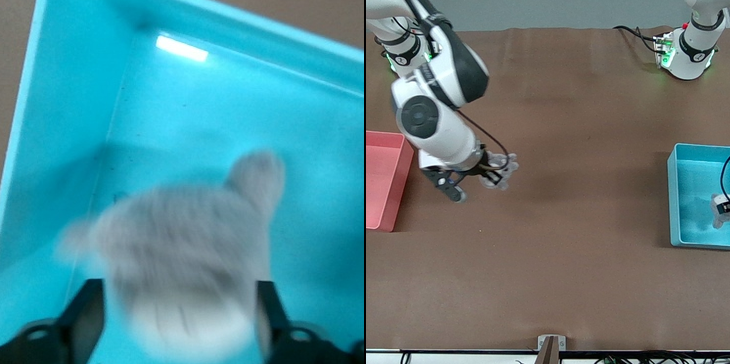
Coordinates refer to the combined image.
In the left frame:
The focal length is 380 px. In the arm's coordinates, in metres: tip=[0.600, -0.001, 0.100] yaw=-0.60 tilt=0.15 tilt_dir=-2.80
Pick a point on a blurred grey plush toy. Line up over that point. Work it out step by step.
Blurred grey plush toy: at (179, 271)
Where the gripper would land: (179, 307)
Gap right in the image ≈ 0.000 m
Gap up in the image ≈ 0.016 m
Image right, in the arm's axes = (cos(yaw), sin(yaw)) = (cos(-0.60), sin(-0.60)) = (0.825, -0.565)
Image up, in the arm's axes = (-sin(yaw), cos(yaw)) = (0.565, 0.825)
Move = gap right × image right + gap up × image up = 0.000 × (0.825, -0.565) + 0.016 × (0.565, 0.825) = (0.009, 0.013) m
Goal = tip + move = (0.600, -0.001) + (0.009, 0.013) = (0.609, 0.012) m
Length of the move = √(0.009² + 0.013²) = 0.016 m
Already lined up (within 0.02 m)? 0.016 < 0.02, so yes
